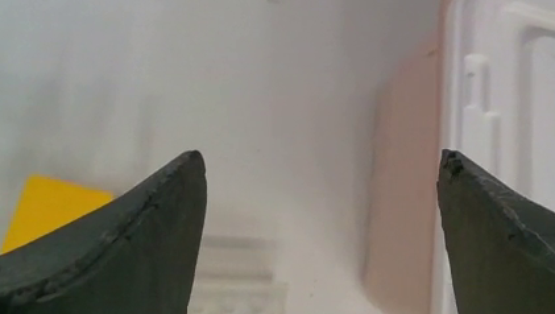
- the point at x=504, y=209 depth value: 0.099 meters
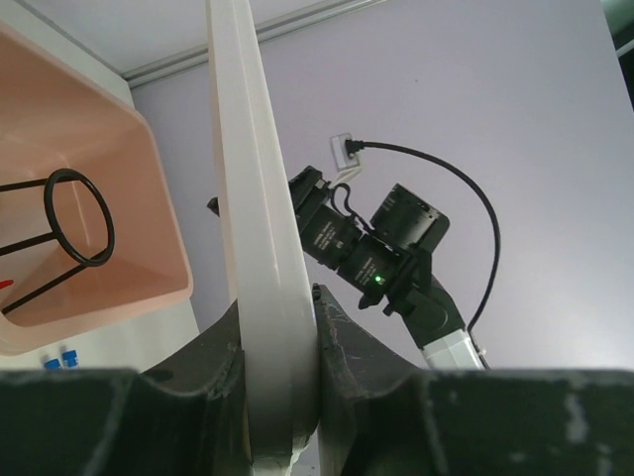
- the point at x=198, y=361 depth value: 0.074 meters
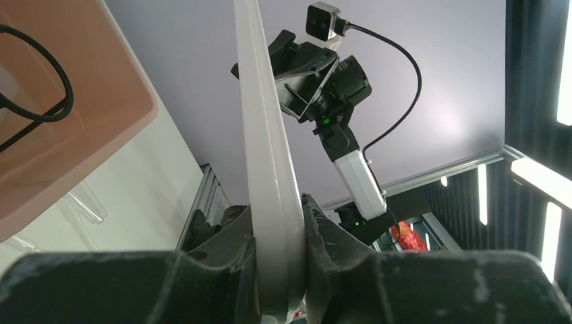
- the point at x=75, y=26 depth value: 0.346 meters
